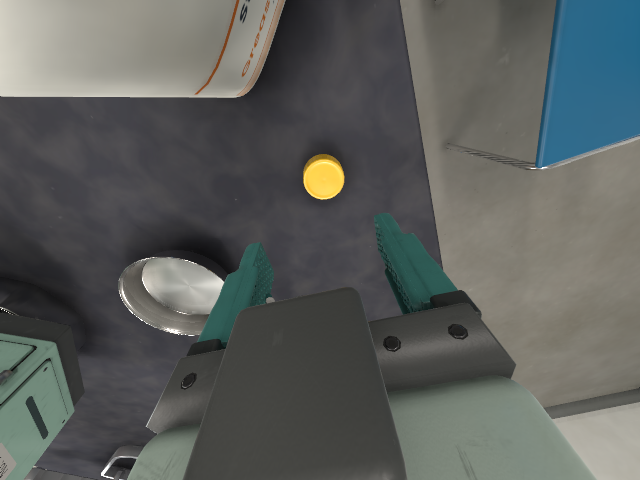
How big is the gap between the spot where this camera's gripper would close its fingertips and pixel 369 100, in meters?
0.175

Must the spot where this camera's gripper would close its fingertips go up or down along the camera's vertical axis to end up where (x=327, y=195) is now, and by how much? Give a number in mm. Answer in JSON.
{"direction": "up", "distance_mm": 56}

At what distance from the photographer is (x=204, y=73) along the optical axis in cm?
11.5

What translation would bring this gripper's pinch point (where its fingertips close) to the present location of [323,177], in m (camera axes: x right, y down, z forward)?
(0.003, -0.073, 0.097)

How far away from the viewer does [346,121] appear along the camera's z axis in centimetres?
24.7

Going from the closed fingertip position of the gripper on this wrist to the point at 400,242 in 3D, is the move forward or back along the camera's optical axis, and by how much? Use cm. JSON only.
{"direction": "back", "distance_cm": 4.3}

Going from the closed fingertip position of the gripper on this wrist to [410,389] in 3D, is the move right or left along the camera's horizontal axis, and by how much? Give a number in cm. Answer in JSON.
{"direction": "right", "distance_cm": 2.1}

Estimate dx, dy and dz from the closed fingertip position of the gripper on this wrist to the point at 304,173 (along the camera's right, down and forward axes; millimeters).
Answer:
(-18, -77, 95)

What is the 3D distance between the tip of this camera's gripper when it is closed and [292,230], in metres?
0.162

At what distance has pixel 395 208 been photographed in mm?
303

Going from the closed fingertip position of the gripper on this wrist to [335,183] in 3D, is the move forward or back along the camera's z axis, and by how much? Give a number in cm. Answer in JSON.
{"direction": "forward", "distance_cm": 10.2}

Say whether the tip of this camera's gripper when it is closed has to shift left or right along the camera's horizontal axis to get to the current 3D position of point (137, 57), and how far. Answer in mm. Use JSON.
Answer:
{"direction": "left", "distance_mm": 56}

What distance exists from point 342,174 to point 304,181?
43 mm

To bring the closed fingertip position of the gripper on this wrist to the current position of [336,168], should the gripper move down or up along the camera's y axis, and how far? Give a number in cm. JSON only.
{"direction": "up", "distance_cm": 8.2}

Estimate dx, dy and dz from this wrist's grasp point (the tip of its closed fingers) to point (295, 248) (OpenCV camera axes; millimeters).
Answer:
(-36, 8, 172)

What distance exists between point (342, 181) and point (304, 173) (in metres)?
0.043

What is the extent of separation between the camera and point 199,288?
1.136 ft

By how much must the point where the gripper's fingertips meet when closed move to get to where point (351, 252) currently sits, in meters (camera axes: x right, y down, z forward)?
(0.046, 0.015, 0.180)

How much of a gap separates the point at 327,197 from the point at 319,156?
0.046 meters

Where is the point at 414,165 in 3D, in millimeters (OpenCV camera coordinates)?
(113, -89, 275)
